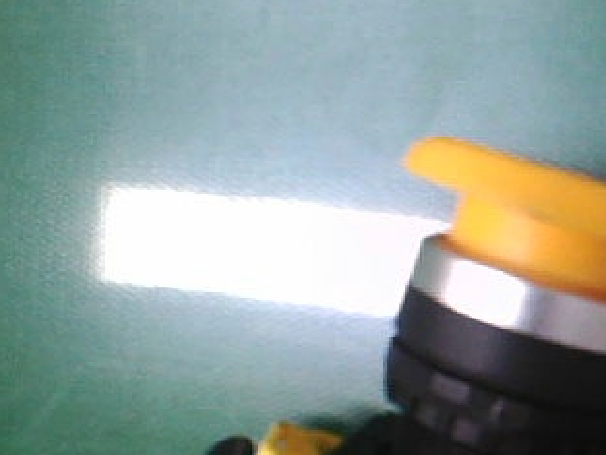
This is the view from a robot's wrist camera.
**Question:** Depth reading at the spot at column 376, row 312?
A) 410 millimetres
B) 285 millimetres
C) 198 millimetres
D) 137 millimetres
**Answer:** D

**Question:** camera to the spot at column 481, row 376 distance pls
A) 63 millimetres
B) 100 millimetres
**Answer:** B

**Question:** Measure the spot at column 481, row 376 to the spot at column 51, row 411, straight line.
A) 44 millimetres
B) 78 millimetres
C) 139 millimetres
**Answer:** B

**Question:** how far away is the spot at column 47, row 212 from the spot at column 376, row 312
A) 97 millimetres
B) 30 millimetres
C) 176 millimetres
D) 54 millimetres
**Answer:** D

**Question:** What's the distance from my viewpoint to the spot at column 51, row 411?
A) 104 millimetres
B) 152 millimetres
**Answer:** B

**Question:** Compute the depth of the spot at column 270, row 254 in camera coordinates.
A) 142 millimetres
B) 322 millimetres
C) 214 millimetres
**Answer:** A

